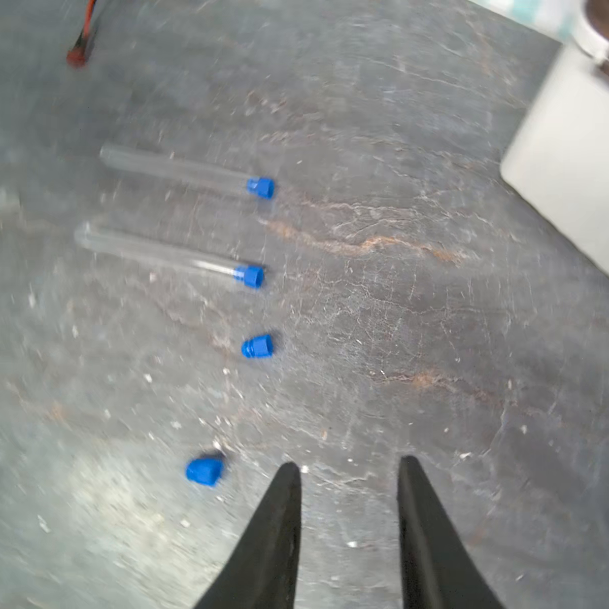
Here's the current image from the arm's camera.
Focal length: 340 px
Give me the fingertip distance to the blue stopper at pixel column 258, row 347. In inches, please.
6.7
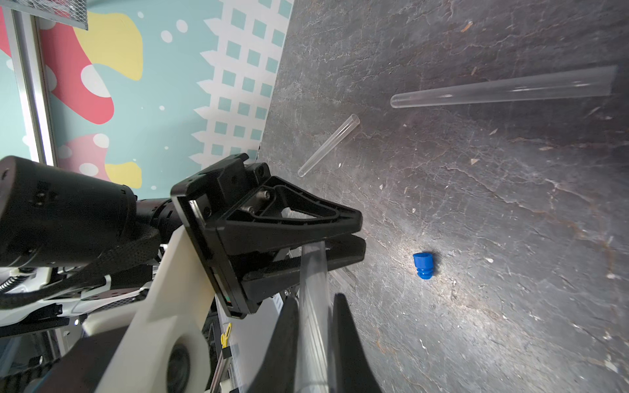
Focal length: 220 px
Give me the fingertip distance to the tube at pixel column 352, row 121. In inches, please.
10.0
